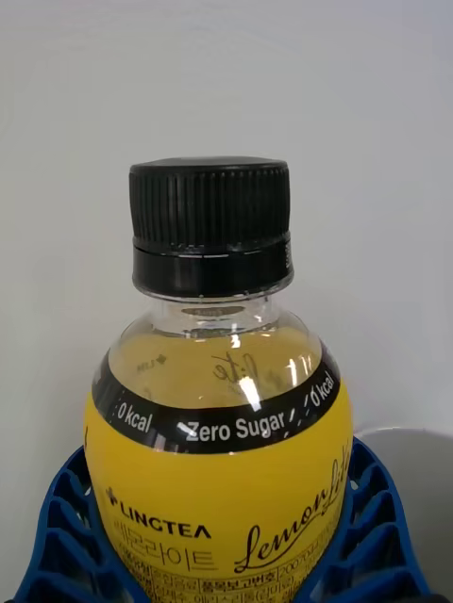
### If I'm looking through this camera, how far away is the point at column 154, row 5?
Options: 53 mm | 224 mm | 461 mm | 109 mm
224 mm

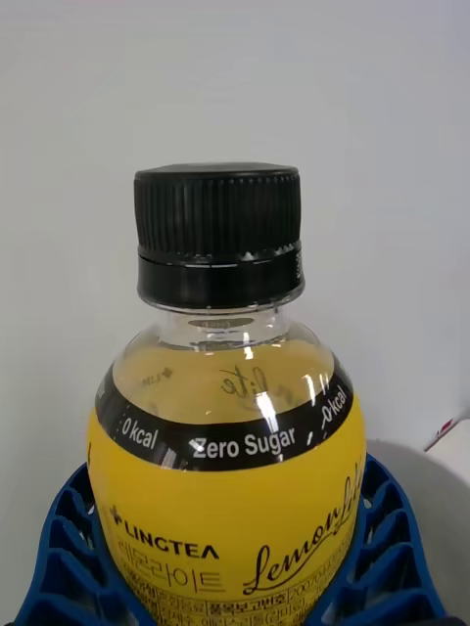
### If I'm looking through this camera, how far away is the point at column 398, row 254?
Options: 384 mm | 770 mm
384 mm

